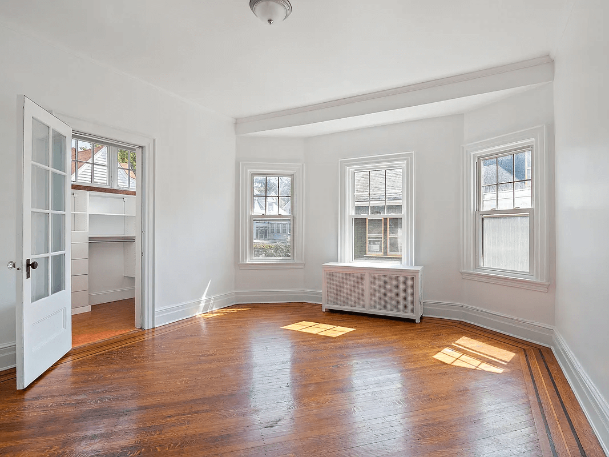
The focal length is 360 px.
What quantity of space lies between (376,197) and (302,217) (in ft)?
4.07

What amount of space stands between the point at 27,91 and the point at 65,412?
2.73 meters

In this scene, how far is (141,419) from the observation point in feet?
7.63

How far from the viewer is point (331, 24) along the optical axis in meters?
3.05

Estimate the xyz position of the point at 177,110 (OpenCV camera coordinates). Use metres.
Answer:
(-1.64, -1.53, 4.74)

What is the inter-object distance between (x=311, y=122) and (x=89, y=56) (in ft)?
8.71

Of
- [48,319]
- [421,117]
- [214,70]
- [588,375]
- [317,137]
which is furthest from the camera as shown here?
[317,137]

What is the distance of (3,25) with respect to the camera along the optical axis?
3140 millimetres

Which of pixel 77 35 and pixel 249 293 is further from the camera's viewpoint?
pixel 249 293

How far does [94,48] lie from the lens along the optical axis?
356 cm

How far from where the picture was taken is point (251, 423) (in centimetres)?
226

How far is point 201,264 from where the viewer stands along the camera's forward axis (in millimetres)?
5130

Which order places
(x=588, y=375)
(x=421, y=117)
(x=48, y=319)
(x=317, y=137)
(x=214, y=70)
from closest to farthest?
(x=588, y=375)
(x=48, y=319)
(x=214, y=70)
(x=421, y=117)
(x=317, y=137)

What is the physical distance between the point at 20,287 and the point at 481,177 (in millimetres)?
4777

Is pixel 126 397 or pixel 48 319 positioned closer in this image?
pixel 126 397

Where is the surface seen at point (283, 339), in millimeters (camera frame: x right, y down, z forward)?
(-220, 1211, 3955)

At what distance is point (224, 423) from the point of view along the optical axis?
2266 mm

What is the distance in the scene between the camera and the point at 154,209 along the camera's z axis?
4.43m

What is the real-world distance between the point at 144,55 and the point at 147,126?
0.91 meters

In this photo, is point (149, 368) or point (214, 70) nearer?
point (149, 368)

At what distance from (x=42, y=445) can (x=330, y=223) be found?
4230mm

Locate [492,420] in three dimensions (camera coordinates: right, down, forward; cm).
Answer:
(119, 121, 223)

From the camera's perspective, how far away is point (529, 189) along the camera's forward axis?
153 inches
